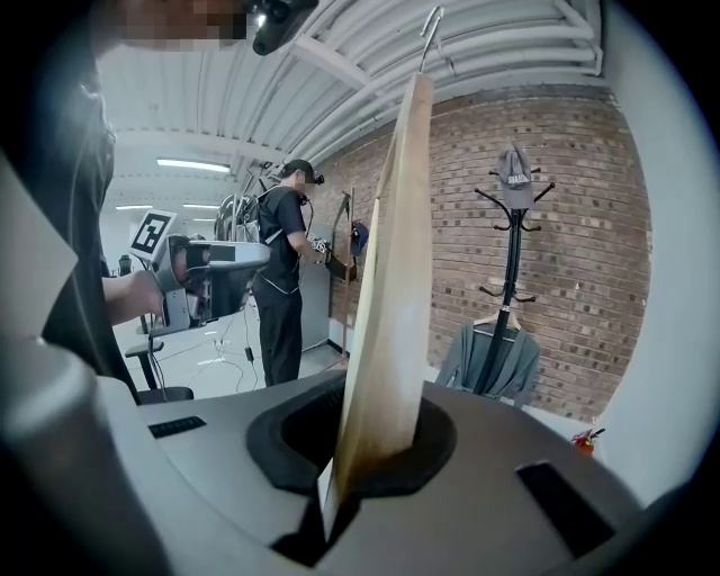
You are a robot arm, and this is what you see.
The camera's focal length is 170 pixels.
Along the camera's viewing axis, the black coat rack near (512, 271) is 61.4 cm out.
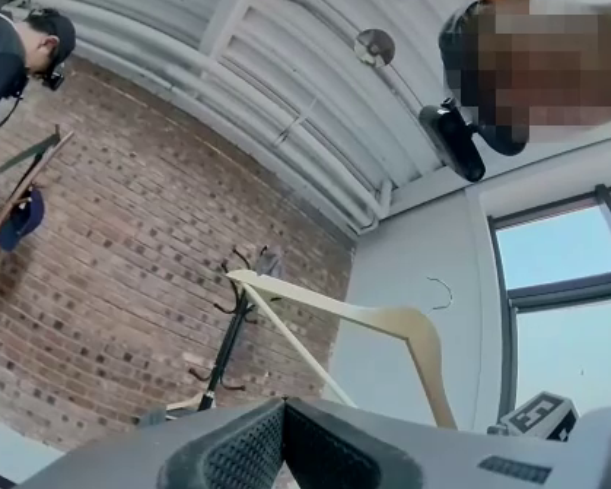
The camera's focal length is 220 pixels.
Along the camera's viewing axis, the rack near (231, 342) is 86.4 cm out.
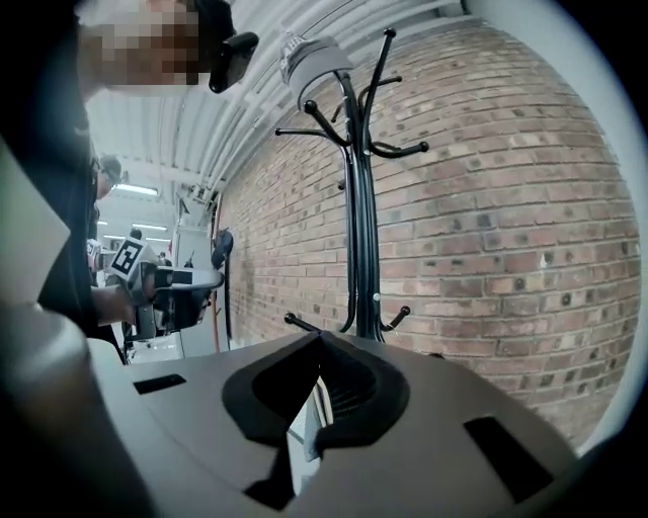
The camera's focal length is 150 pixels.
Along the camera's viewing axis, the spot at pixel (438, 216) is 38.2 cm out.
